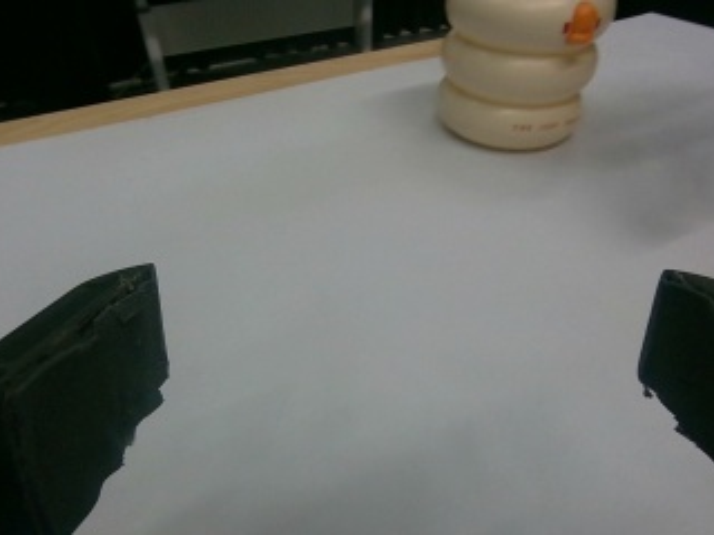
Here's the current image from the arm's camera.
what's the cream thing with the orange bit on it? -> It's a rounded, ringed object like a stack of fat rings, but I can't tell exactly what it's for.
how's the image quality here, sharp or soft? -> Soft and a bit grainy.
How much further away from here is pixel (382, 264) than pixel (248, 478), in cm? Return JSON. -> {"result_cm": 8.2}
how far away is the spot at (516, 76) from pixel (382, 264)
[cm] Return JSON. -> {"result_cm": 15.0}
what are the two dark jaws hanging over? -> They're over a white tabletop with a light wood-coloured edge.
